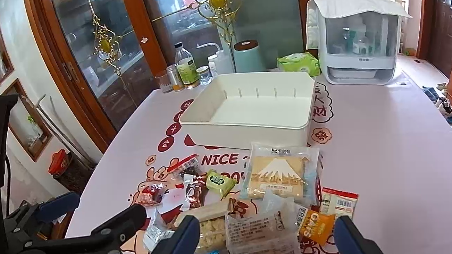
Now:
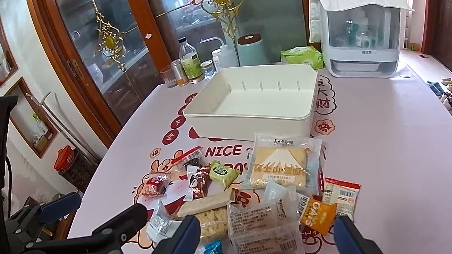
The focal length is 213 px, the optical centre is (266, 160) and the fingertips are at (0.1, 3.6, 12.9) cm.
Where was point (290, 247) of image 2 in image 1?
out of view
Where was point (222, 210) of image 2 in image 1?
[219, 220]
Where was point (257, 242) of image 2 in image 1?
[255, 253]
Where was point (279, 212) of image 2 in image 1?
[278, 224]
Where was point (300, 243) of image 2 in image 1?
[298, 253]
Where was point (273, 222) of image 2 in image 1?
[272, 234]
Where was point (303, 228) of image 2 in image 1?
[302, 239]
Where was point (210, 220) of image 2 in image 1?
[207, 230]
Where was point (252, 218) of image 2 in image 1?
[251, 229]
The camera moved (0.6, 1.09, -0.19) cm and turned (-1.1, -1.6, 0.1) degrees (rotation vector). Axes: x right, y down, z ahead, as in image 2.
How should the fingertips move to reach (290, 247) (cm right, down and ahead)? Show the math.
Match in image 1: out of view, so can't triangulate
Depth ≈ 28.9 cm
Right of the camera ≈ 3.6 cm
Down from the camera ≈ 12.6 cm
Offset = (right, down, depth) − fingertips = (3.6, 12.6, 28.9) − (0.1, 3.6, 12.9) = (3.5, 9.0, 16.0) cm
Would closing now pinch that exact spot? no
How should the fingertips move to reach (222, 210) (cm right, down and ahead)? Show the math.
Match in image 1: (219, 220)
Lens distortion: small
Without the rotation = (219, 220) rotated by (1.1, 1.6, -0.1) degrees = (226, 215)
Parallax in y = 215 − 210 = 5 px, too small to triangulate
Depth ≈ 36.7 cm
Right of the camera ≈ -7.8 cm
Down from the camera ≈ 8.8 cm
Offset = (right, down, depth) − fingertips = (-7.8, 8.8, 36.7) − (0.1, 3.6, 12.9) = (-7.9, 5.2, 23.8) cm
Would closing now pinch that exact spot? no
